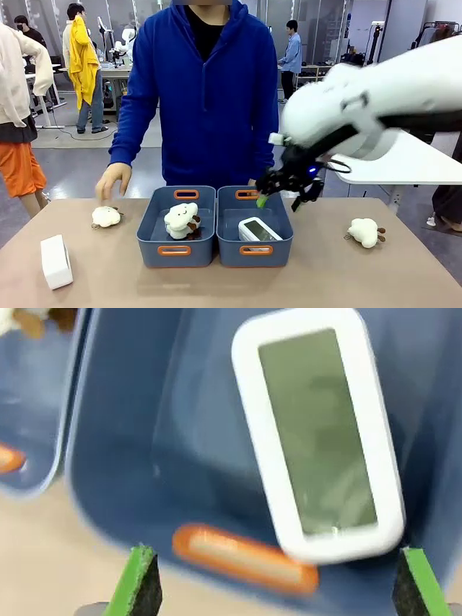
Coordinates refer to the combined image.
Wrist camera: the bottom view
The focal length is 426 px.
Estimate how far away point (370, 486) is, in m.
0.213
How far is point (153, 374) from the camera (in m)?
0.263
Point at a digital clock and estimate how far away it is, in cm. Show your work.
Location: (319, 427)
Endpoints: (254, 449), (387, 418)
Span in pixels = √((387 − 254)² + (449 − 418)²) = 137 px
Actual span ≈ 7.0 cm
Distance from the camera = focal length × actual span / span in pixels = 426 × 7.0 / 137 = 21.8 cm
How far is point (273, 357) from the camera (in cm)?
21.1
